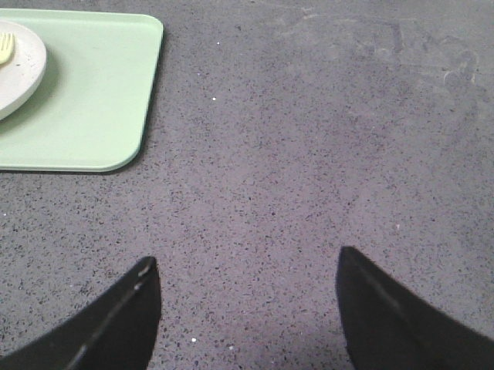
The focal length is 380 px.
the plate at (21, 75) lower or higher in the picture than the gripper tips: higher
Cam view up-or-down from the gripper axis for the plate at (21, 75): up
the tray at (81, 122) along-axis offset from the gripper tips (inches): 11.8
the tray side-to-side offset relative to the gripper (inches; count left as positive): 7.0
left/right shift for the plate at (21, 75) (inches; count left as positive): 10.3
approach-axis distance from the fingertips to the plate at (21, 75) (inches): 13.9
